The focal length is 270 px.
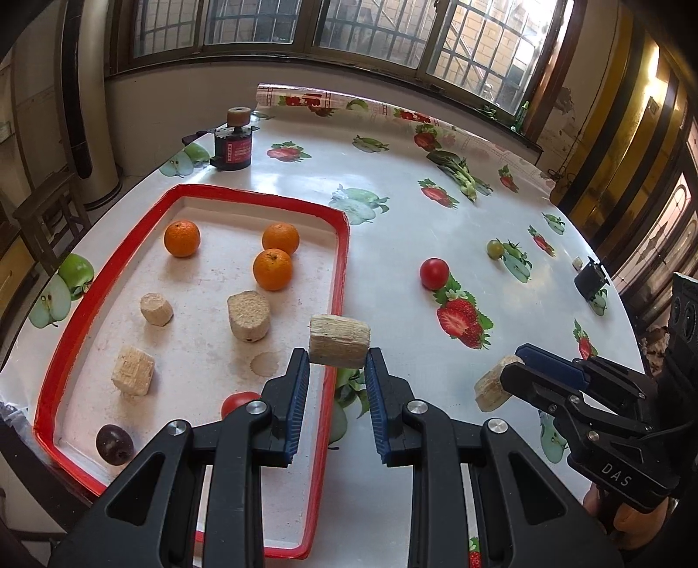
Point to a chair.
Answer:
(48, 214)

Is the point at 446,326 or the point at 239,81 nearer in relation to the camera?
the point at 446,326

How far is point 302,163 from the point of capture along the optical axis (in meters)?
0.397

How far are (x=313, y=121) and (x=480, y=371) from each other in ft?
1.912

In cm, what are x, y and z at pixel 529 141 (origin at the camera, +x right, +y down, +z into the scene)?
(105.5, -78.7, 101.0)

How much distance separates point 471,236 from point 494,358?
202 millimetres

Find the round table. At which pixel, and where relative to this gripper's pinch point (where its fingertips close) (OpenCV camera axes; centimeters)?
[393, 219], offset (7.7, -12.4, 21.1)

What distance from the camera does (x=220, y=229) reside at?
0.865ft

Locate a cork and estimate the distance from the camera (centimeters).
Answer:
(238, 116), 29.7 centimeters

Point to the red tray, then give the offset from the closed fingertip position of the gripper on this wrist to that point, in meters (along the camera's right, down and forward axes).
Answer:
(341, 262), offset (0.006, -0.056, 0.110)

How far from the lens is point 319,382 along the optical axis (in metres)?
0.187

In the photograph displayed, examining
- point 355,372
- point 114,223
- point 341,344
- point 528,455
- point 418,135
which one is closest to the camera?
point 528,455

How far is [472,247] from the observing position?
0.346 m

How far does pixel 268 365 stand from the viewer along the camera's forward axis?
0.611ft

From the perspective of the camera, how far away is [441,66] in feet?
3.318

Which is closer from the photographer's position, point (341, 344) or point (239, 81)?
point (341, 344)

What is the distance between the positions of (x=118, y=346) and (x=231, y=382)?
103 mm

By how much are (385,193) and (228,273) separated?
0.262 meters

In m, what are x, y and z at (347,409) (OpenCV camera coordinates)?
(0.009, 0.088, 0.180)

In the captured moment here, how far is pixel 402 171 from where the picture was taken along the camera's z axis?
45.5cm

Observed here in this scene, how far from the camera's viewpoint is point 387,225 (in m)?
0.330

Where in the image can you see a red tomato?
(238, 403)

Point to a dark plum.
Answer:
(114, 444)
